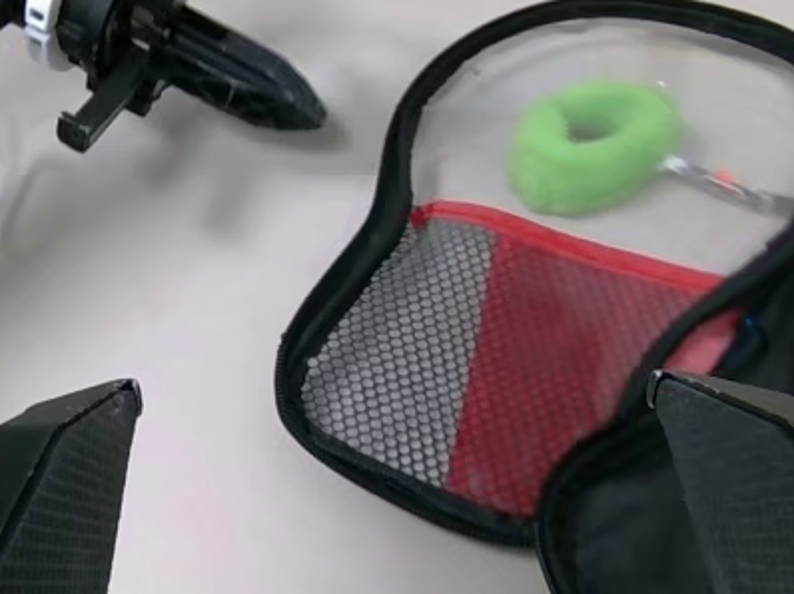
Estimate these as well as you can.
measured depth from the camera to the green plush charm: 31 cm
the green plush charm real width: 6 cm
